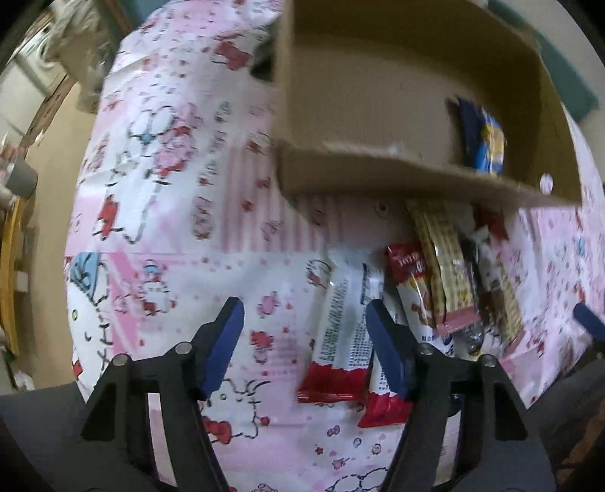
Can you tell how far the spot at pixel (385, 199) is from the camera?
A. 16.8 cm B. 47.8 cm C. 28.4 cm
A.
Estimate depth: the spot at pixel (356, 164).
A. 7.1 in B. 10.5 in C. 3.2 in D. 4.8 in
C.
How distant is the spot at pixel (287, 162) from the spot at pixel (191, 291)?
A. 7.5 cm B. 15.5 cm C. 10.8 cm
C.
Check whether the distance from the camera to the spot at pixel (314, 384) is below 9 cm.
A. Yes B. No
B.
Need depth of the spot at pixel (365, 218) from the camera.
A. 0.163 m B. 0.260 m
A.
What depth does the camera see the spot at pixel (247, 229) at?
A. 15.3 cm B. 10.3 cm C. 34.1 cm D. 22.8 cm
A.
